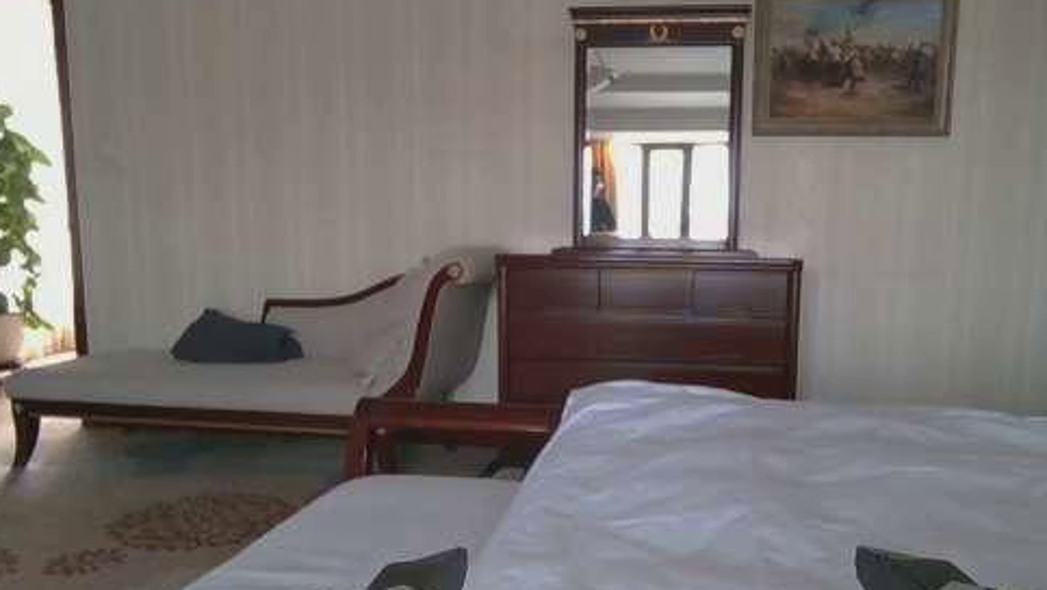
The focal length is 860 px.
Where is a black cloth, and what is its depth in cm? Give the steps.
Position in the image: (215, 337)
Edge pixels: (181, 335), (293, 335)
Span in the image = 293 − 181 = 112 px
Actual span ≈ 44.7 cm
Distance = focal length × actual span / span in the image = 860 × 44.7 / 112 = 343.2 cm
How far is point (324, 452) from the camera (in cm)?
359.3
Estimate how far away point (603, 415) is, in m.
1.550
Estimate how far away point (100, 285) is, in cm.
397.7
